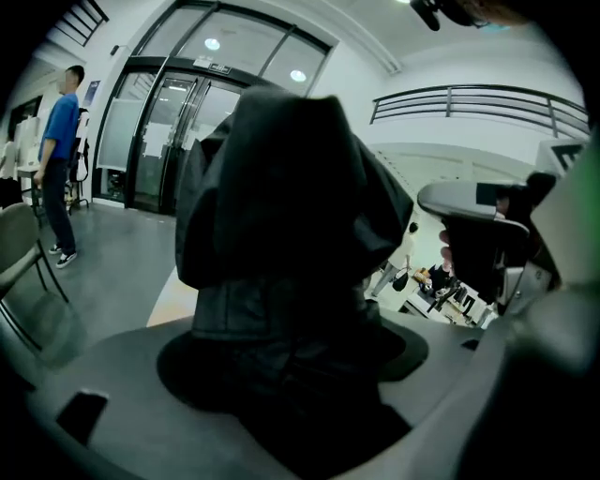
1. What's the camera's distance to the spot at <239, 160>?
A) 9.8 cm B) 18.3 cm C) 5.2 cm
A
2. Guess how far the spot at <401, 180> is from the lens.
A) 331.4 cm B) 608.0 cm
A
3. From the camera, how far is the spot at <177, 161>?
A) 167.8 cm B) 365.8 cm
A
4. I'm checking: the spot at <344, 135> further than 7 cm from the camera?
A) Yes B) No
A
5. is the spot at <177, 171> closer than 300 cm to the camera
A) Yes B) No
A
